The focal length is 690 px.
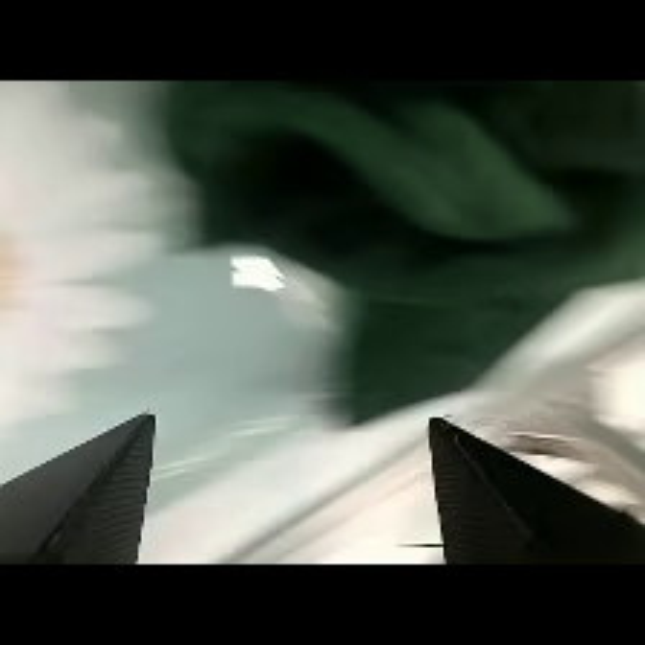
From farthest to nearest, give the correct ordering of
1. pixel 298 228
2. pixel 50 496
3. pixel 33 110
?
pixel 298 228 > pixel 33 110 > pixel 50 496

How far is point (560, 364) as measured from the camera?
391mm

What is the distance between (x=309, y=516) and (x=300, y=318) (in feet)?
0.377

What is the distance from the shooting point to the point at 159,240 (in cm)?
22.3

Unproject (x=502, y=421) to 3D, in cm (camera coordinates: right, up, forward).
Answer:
(11.3, -4.9, 38.8)

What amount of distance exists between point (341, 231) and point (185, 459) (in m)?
0.107

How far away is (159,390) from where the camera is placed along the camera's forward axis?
251 mm

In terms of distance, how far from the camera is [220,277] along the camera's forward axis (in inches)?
9.55

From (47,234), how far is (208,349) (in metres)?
0.074

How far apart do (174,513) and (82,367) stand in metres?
0.088

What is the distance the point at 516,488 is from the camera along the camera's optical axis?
0.292 ft

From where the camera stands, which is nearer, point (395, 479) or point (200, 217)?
point (200, 217)

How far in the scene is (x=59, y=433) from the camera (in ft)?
0.772

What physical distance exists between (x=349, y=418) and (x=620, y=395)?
231 mm

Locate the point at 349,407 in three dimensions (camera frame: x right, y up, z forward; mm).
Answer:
(22, -33, 313)

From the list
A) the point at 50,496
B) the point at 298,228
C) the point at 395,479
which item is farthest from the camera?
the point at 395,479

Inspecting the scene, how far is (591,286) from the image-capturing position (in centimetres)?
36.9

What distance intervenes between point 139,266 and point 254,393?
0.077 metres

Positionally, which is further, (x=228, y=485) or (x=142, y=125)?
(x=228, y=485)

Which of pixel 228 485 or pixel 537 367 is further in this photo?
pixel 537 367

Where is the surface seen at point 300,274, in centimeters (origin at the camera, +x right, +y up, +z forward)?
(0.0, 2.2, 26.1)

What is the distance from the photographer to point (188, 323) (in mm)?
244

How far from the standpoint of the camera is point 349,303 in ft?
0.925
